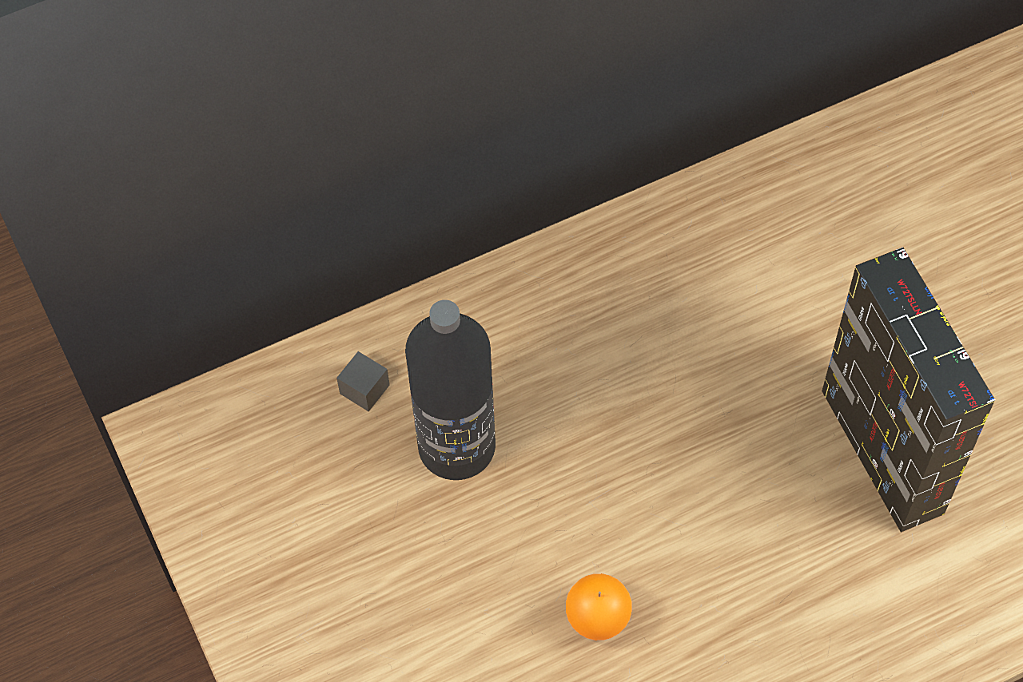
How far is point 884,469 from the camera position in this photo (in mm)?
2208

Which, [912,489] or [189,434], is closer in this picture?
[912,489]

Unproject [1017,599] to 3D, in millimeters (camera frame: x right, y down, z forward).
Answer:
(549, 280, 2195)

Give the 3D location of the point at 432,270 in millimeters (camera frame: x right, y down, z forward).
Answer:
(-102, -92, 2637)

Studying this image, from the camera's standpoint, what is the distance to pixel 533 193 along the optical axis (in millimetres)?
2592

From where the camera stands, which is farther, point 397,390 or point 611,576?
point 397,390

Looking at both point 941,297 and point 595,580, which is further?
point 941,297

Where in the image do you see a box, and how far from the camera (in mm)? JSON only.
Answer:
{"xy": [905, 390], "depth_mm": 2057}

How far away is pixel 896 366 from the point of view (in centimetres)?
205.6

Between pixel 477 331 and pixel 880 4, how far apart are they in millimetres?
844

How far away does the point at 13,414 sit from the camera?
10.635 feet

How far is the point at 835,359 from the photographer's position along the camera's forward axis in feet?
7.312

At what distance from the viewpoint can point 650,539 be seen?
2.234 meters

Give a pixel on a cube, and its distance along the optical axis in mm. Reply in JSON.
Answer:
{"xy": [363, 381], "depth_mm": 2285}

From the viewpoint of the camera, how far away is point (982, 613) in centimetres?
218.8

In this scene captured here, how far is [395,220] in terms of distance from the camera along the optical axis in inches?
98.02

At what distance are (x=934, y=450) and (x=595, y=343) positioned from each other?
46.2cm

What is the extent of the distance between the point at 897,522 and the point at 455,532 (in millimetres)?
488

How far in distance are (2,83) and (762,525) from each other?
36.88 inches
